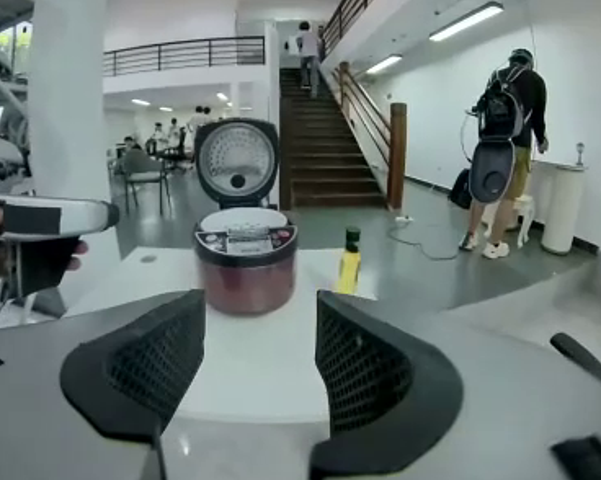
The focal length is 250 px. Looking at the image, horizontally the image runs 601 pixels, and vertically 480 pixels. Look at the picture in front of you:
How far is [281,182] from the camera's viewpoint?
2728 mm

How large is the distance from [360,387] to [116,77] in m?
7.338

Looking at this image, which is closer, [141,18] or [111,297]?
[111,297]

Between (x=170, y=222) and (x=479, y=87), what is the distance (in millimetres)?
4178

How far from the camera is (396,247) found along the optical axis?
85.32 inches

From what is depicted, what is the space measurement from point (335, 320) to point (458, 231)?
9.211 feet

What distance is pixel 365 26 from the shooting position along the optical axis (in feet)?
9.126

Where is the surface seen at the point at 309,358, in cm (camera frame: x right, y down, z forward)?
(2.2, 23.7, 50.0)

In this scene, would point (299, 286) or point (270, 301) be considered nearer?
point (270, 301)

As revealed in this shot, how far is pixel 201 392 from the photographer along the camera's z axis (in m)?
0.402

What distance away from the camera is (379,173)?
3.361 metres

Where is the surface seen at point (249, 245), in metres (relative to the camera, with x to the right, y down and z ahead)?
(-0.099, 0.013, 0.481)

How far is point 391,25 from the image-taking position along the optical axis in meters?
2.452

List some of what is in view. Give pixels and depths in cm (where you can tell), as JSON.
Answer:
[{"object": "cooker", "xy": [249, 265], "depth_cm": 47.0}, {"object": "backpack", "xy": [510, 142]}]

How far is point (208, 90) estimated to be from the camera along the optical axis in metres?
4.930

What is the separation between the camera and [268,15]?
4.348 metres

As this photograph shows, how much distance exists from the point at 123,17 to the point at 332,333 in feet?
24.697

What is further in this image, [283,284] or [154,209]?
[154,209]
